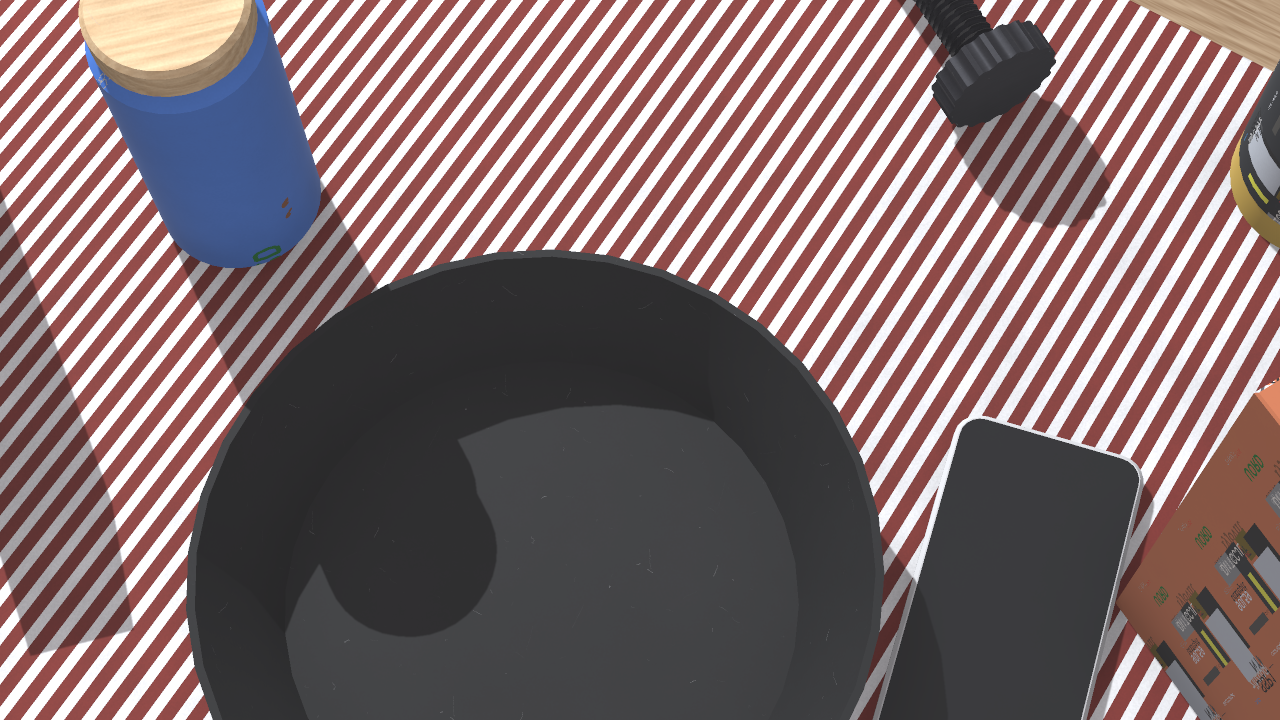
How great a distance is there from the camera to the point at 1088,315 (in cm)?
81.1

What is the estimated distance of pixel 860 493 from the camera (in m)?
0.737

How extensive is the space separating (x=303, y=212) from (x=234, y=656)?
17.8 cm

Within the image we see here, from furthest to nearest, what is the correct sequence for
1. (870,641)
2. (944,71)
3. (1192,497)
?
(944,71)
(870,641)
(1192,497)

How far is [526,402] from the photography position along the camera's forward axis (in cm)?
79.5

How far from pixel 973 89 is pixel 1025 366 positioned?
0.108m

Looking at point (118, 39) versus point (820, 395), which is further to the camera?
point (820, 395)

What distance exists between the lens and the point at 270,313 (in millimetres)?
816

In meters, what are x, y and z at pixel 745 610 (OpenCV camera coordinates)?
(0.038, 0.090, 0.762)

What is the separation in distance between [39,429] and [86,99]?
0.143 m

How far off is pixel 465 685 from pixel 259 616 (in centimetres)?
7.7

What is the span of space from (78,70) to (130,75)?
179 mm

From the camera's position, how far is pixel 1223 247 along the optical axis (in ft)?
2.696

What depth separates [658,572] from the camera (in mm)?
768

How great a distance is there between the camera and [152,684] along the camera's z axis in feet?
2.488

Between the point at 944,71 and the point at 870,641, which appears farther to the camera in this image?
the point at 944,71

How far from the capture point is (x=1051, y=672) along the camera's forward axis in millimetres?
747

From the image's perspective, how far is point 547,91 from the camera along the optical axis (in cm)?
85.4

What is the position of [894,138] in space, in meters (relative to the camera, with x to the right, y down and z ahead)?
(0.101, -0.088, 0.843)

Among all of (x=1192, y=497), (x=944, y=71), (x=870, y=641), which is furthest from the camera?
(x=944, y=71)

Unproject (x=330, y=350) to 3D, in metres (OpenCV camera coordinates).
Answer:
(-0.112, -0.003, 0.768)

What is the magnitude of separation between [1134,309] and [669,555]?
0.672 ft
